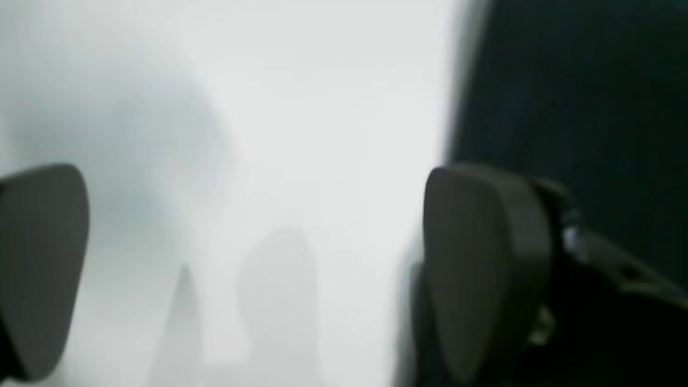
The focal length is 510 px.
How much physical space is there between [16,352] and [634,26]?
22.5cm

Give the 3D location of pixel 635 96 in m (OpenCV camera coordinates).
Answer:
(0.105, -0.035, 0.205)

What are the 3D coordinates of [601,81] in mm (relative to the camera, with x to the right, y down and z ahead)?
(93, -41, 205)

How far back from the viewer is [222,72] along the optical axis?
0.655ft

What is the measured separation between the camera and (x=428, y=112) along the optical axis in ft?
0.665

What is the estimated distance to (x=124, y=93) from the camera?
19.6cm

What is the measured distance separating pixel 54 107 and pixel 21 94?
0.052 feet

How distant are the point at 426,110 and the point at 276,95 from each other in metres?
0.058

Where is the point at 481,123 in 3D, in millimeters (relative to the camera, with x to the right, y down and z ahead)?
(50, -26, 200)

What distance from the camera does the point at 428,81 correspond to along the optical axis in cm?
20.4

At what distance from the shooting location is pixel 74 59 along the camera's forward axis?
19.5cm

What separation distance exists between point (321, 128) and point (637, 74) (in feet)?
0.385

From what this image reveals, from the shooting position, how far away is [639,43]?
20.7 centimetres

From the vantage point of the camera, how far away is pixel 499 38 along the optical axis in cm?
20.3

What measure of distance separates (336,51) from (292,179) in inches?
2.11

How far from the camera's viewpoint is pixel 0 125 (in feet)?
0.621

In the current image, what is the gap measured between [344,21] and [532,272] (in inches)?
6.11

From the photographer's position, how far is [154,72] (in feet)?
0.649
